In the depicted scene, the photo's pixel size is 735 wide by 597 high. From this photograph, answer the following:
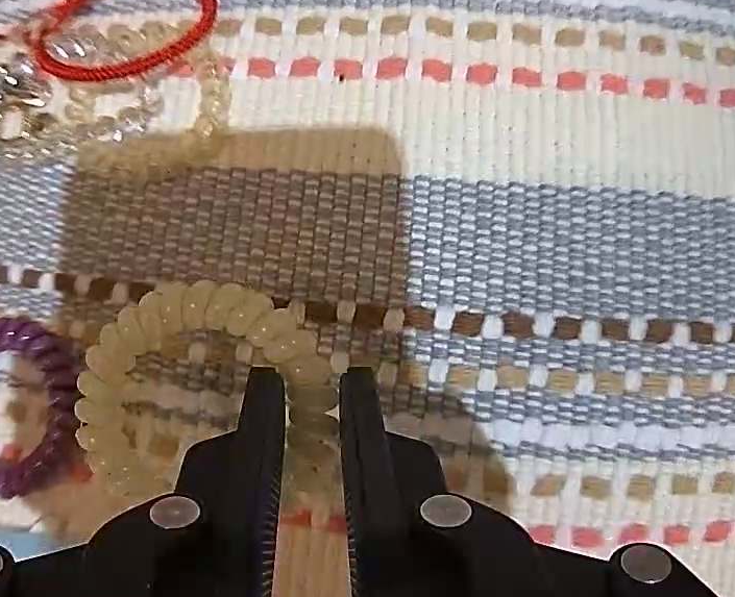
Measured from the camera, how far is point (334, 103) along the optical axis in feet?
0.564

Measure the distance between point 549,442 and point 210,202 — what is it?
11.1 centimetres

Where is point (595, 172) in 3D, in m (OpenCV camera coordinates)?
(0.062, -0.032, 0.163)

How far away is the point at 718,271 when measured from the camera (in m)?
0.157

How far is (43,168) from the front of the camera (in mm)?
178

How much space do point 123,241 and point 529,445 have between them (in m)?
0.123

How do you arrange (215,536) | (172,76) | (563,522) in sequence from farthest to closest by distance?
(172,76) > (563,522) > (215,536)

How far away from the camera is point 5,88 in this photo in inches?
7.15

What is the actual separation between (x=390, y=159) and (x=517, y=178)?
34 millimetres

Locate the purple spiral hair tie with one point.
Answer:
(11,407)

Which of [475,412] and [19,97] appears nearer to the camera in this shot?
[475,412]

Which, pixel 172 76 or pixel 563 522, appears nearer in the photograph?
pixel 563 522

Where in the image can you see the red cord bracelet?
(131, 38)

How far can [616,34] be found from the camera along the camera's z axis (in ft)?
0.542

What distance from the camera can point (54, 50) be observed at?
18.2cm

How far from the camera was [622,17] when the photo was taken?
16.5 cm

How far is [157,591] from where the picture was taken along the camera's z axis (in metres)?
0.068

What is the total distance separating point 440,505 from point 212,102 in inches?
5.27

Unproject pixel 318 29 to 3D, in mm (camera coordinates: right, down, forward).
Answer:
(-14, -77, 173)

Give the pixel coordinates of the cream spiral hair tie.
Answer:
(173,340)
